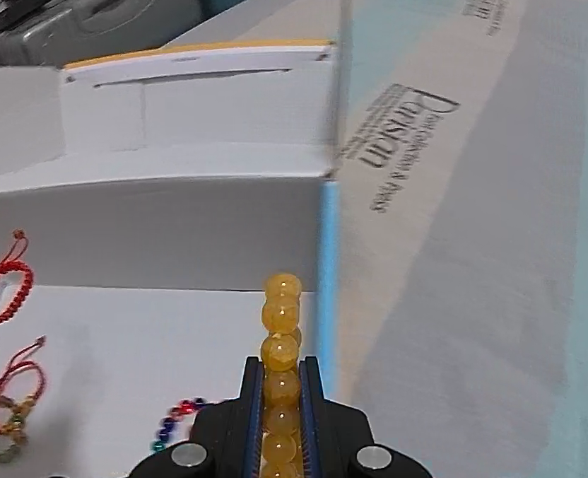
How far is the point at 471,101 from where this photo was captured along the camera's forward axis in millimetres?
544

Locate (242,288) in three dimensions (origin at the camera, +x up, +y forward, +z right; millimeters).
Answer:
(-39, 347, -42)

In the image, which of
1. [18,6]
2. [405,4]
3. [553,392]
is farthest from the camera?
[405,4]

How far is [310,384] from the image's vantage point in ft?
0.334

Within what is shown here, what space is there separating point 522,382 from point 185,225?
0.270m

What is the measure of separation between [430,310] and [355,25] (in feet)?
2.004

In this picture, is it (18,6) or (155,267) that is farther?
(18,6)

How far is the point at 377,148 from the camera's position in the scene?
474 mm

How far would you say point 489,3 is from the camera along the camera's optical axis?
2.560 ft

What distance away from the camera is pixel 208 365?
30.8 centimetres

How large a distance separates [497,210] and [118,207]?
0.343 m

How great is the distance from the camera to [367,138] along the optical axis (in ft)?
1.596

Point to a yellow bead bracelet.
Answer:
(281, 341)

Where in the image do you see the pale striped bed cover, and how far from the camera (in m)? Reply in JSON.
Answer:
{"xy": [556, 299], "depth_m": 0.323}

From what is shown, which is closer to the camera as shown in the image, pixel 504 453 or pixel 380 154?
pixel 504 453

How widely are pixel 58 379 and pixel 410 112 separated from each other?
1.613 feet

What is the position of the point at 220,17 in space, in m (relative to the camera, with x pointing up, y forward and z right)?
(0.482, 0.848, -0.156)

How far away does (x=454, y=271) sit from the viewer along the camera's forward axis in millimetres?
350

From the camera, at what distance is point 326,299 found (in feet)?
0.668
